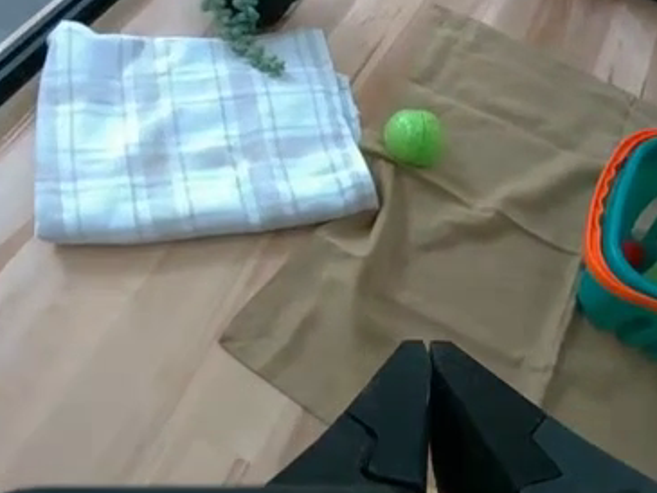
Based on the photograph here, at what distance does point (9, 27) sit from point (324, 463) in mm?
1924

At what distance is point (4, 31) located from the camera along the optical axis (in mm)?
1670

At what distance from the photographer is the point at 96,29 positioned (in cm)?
55.1

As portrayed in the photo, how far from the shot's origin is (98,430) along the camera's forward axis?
387mm

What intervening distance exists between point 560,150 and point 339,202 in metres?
0.24

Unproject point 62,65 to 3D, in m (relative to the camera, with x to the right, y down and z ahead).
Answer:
(-0.208, -0.142, 0.485)

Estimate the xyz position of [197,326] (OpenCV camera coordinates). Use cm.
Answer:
(-9.3, 5.8, 42.7)

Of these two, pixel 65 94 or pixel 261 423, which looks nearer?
pixel 261 423

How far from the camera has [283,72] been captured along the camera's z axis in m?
0.53

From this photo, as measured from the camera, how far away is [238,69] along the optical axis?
0.52 metres

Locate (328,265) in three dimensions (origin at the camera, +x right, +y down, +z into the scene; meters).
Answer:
(0.001, 0.015, 0.451)

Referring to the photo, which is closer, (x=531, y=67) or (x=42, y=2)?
(x=531, y=67)

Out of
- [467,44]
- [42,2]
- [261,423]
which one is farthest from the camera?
[42,2]

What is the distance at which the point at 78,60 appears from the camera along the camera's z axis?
489mm

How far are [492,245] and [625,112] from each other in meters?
0.24

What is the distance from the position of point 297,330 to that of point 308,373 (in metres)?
0.03

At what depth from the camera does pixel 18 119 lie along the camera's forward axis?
1.631 feet

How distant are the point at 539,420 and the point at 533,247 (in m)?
0.45

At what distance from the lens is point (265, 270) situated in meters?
0.45

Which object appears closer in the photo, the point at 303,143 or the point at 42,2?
the point at 303,143

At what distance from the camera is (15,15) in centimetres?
170.1

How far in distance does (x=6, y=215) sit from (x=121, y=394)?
6.60 inches

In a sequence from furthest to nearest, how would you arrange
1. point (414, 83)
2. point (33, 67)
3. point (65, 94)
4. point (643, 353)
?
point (414, 83), point (33, 67), point (65, 94), point (643, 353)
